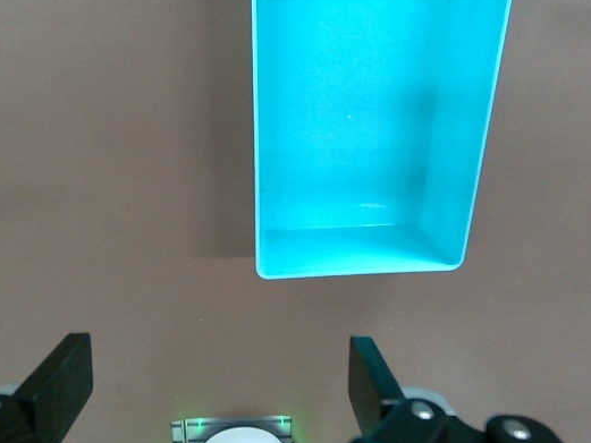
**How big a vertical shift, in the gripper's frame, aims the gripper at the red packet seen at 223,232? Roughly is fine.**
red packet not visible

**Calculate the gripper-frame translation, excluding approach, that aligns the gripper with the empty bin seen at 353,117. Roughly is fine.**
right: 14 cm and up: 10 cm

